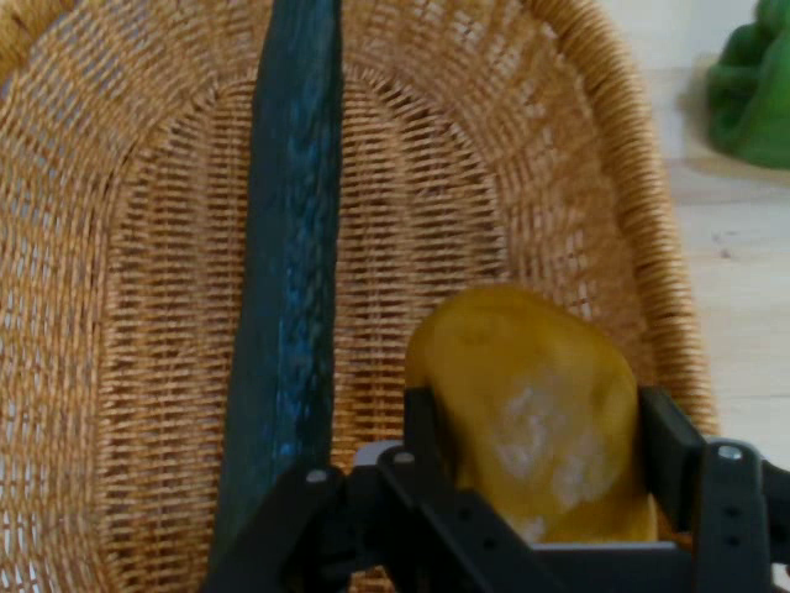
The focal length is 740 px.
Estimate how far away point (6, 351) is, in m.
0.294
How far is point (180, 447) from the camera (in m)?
0.305
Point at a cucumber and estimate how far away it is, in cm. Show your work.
Location: (290, 271)
Edges: (244, 280), (334, 288)
Apparent span = √((334 − 244)² + (288 − 280)²) = 90 px
Physical span ≈ 3.4 cm
Depth = focal length × physical span / apparent span = 740 × 3.4 / 90 = 28.0 cm
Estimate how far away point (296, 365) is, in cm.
26.7
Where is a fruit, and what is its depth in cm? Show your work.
Location: (537, 408)
Edges: (451, 433), (637, 402)
Apparent span = √((637 − 451)² + (433 − 402)²) = 189 px
Physical span ≈ 4.3 cm
Depth = focal length × physical span / apparent span = 740 × 4.3 / 189 = 16.8 cm
